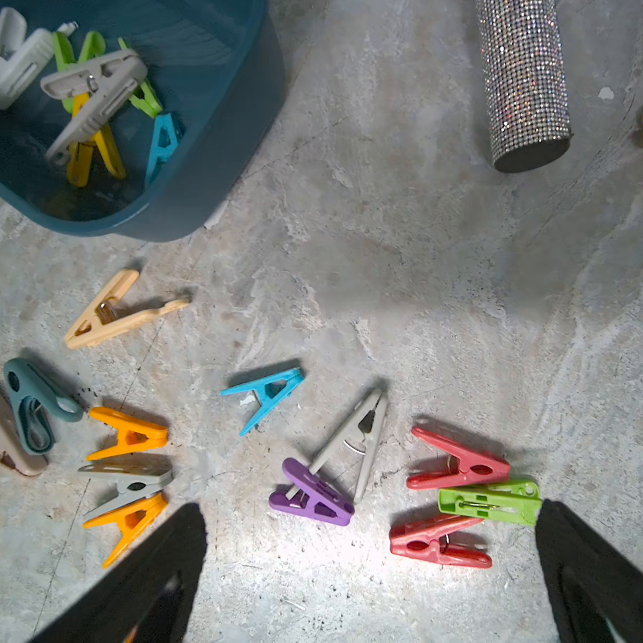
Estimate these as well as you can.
To place the white clothespin at pixel (17, 59) at the purple clothespin at pixel (318, 503), the robot would have to move it horizontally to the right in the image.
In this photo, the way the green clothespin at pixel (503, 501) must go, left or right, to reach the purple clothespin at pixel (318, 503) is left.
The way the white clothespin at pixel (17, 59) must go, vertically in the frame, to land at the purple clothespin at pixel (318, 503) is down.
The answer for where the white clothespin at pixel (17, 59) is vertically in the image relative to the green clothespin at pixel (503, 501) is up.
